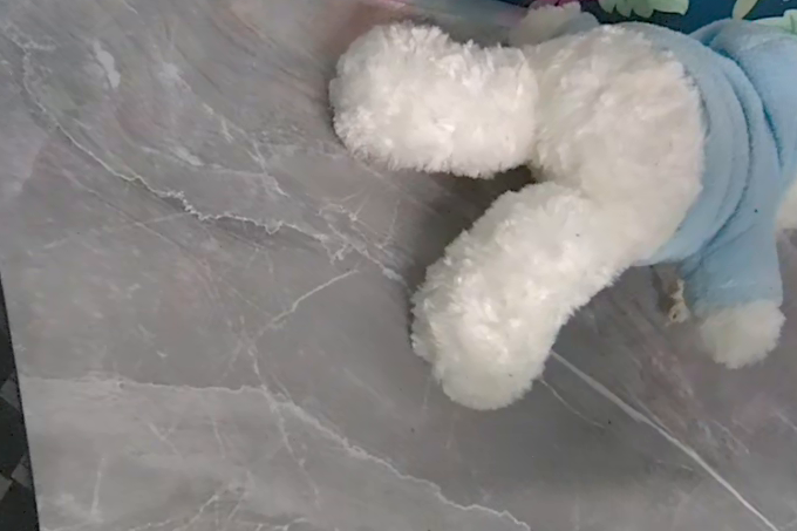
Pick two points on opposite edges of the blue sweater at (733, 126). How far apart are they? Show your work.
Physical span ~ 13.6 cm
Edge pixels: (728, 21), (744, 303)
Span in the image = sqrt((744 - 728)**2 + (303 - 21)**2) = 282 px
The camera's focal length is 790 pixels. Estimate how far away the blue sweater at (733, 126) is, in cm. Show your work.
Depth = focal length * physical span / span in the image = 790 * 13.6 / 282 = 38.1 cm
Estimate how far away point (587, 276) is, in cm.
36.3
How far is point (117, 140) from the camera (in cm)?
37.3
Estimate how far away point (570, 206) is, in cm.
36.6
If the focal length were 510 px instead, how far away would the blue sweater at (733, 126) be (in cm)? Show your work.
Depth = focal length * physical span / span in the image = 510 * 13.6 / 282 = 24.6 cm
